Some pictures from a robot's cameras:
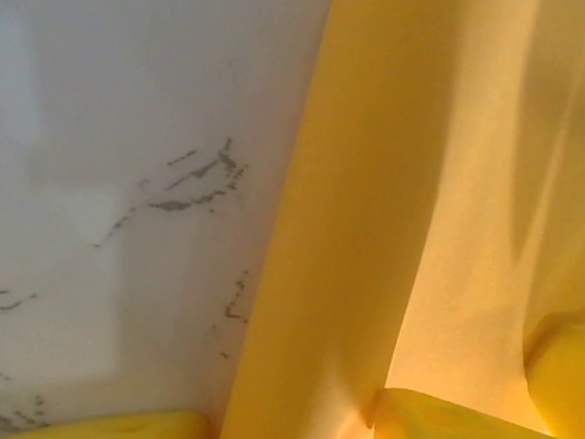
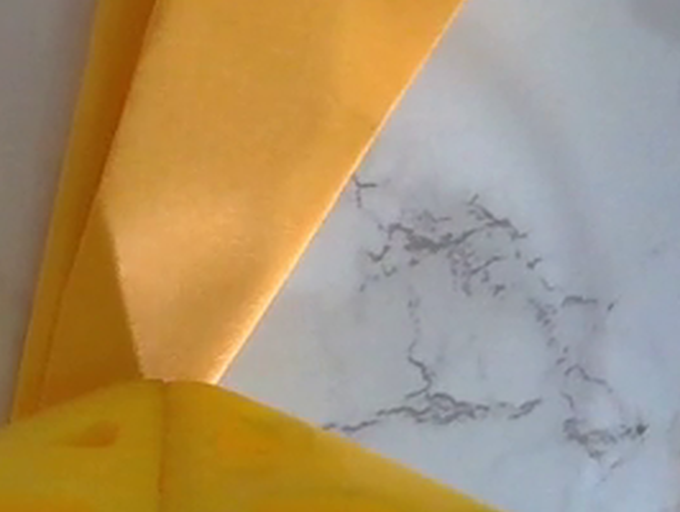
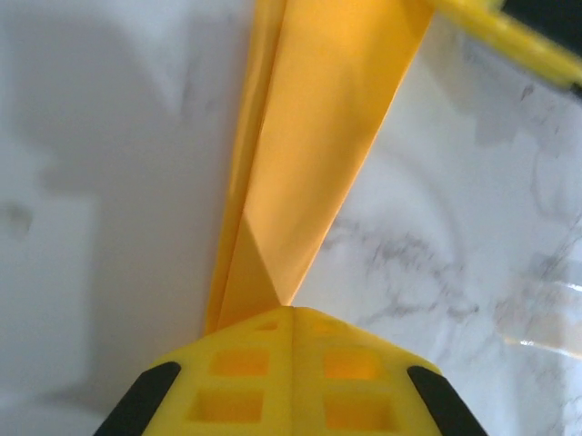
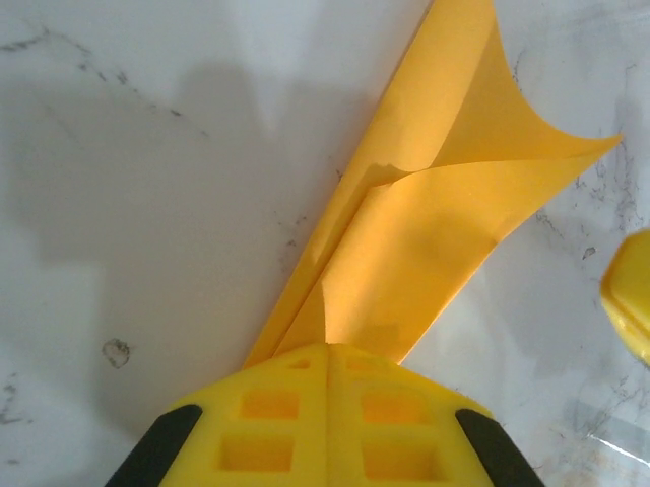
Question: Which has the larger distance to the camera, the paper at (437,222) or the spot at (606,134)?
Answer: the spot at (606,134)

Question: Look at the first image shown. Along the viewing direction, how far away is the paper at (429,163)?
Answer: 8.1 centimetres

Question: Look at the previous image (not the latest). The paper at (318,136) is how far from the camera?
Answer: 9.1 centimetres

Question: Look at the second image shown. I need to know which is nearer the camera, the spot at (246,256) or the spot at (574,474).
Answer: the spot at (246,256)

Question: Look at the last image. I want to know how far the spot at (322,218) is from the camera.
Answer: 8.8 centimetres

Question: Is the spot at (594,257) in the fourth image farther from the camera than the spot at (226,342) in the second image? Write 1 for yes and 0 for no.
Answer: 1

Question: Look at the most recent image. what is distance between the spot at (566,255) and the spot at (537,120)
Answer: 7.0 centimetres

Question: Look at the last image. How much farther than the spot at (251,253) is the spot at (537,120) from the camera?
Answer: 5.3 centimetres

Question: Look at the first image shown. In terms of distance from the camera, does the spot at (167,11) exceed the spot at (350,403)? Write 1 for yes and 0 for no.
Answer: 0

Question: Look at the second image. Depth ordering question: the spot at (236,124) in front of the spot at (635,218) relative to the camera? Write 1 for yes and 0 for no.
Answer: 1

